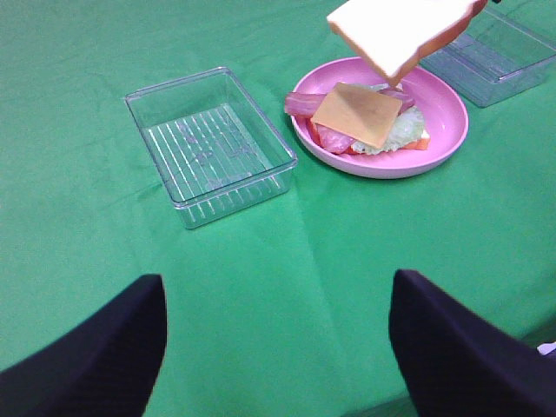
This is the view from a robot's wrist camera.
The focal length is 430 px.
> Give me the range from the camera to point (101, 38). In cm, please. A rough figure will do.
Roughly 67 centimetres from the viewpoint.
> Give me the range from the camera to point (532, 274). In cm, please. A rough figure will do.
Roughly 40 centimetres from the viewpoint.
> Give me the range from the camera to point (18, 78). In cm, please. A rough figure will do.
Roughly 60 centimetres from the viewpoint.
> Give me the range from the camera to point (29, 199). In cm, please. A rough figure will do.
Roughly 46 centimetres from the viewpoint.
